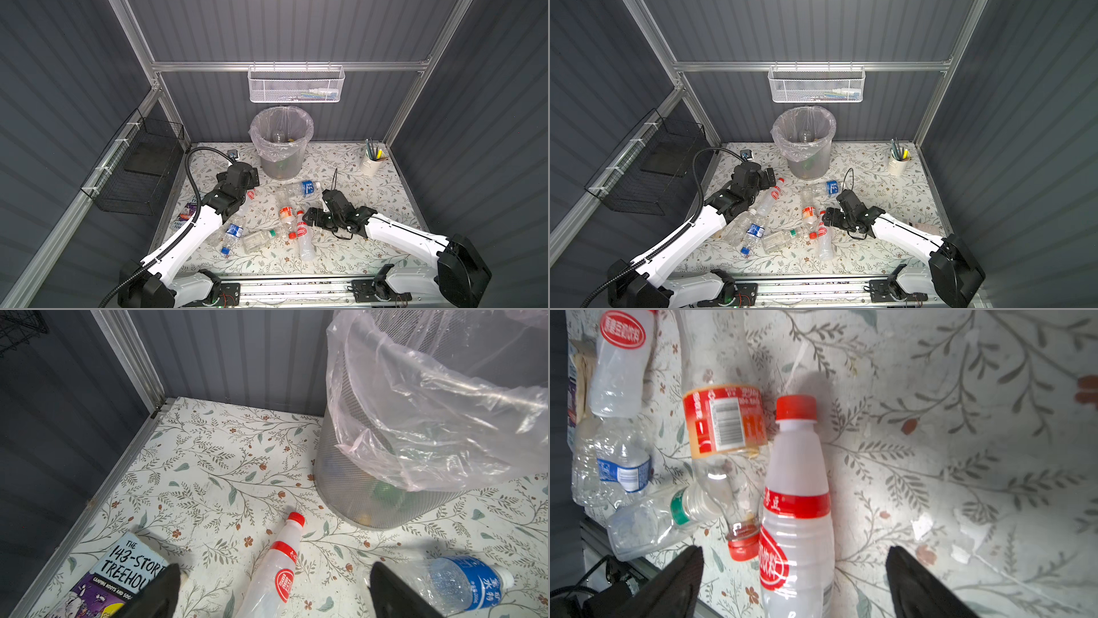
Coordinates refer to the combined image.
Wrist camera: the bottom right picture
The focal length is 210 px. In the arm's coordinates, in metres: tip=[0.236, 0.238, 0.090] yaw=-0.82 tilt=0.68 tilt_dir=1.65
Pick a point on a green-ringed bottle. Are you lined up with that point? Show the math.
Green-ringed bottle: pixel (651, 524)
Where the gripper would land if lowered vertically: (849, 501)
Gap right in the picture ≈ -0.192 m
Gap up in the picture ≈ -0.042 m
Picture right, in the arm's axes = (cos(yaw), sin(yaw)) = (cos(-0.82), sin(-0.82)) = (0.682, -0.731)
Picture up, in the arm's axes = (-sin(yaw), cos(yaw)) = (0.731, 0.682)
Move = gap right * picture right + gap up * picture up = -0.192 * (0.682, -0.731) + (-0.042) * (0.731, 0.682) = (-0.162, 0.112) m
New position = tip + move = (0.236, 0.238) + (-0.162, 0.112) = (0.074, 0.350) m
Length of the move = sqrt((-0.162)^2 + 0.112^2) = 0.197 m
Lined up (within 0.02 m)? 0.197 >= 0.02, so no
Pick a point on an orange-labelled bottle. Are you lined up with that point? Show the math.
Orange-labelled bottle: pixel (726, 422)
Where the gripper would land if lowered vertically: (849, 501)
Gap right in the picture ≈ -0.073 m
Gap up in the picture ≈ 0.057 m
Picture right, in the arm's axes = (cos(yaw), sin(yaw)) = (cos(-0.82), sin(-0.82)) = (0.682, -0.731)
Picture up, in the arm's axes = (-sin(yaw), cos(yaw)) = (0.731, 0.682)
Move = gap right * picture right + gap up * picture up = -0.073 * (0.682, -0.731) + 0.057 * (0.731, 0.682) = (-0.008, 0.092) m
New position = tip + move = (0.236, 0.238) + (-0.008, 0.092) = (0.228, 0.330) m
Length of the move = sqrt((-0.008)^2 + 0.092^2) = 0.092 m
Lined up (within 0.02 m)? 0.092 >= 0.02, so no
